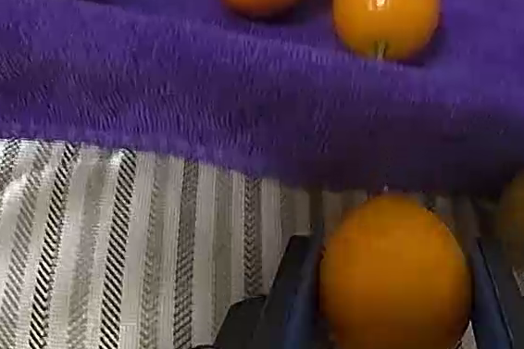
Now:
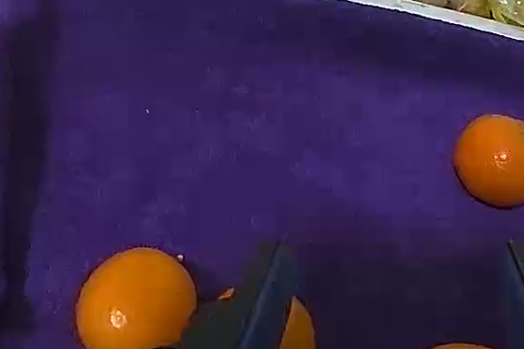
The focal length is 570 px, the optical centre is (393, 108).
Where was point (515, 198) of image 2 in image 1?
out of view
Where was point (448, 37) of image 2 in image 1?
out of view
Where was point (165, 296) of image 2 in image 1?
out of view
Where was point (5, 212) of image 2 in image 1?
out of view
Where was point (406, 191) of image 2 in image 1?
out of view
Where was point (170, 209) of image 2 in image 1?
out of view
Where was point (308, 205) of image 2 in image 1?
out of view
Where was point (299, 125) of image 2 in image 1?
out of view
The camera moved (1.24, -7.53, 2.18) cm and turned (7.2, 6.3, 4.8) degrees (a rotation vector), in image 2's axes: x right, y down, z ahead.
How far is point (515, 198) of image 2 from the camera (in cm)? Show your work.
Match in image 1: out of view, so can't triangulate
Depth ≈ 24.0 cm
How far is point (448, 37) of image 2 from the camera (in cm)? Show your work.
Match in image 1: out of view, so can't triangulate
Depth ≈ 28.6 cm
